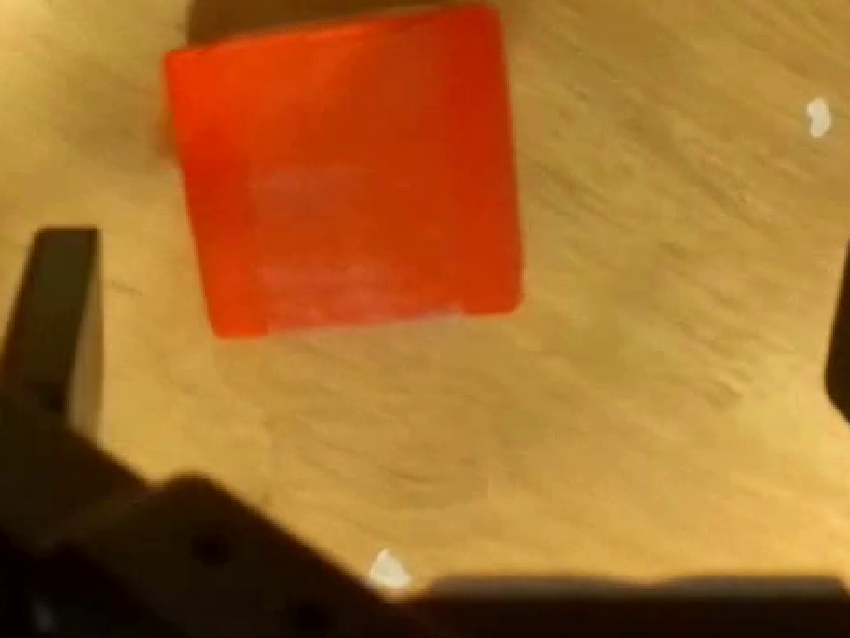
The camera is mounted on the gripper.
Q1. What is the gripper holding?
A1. Nothing

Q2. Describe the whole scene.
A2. A bright red-orange, roughly square block-like object sits on a light wood-grain surface. Dark gripper parts show at the left, bottom and right edges of the view. Two small whitish spots are also visible on the surface.

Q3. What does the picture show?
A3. The picture shows a red-orange block-like object on a wooden-looking surface, seen past the dark parts of a gripper.

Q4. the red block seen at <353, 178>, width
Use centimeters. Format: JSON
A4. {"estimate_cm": 4.0}

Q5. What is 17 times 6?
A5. 17 times 6 is 102.

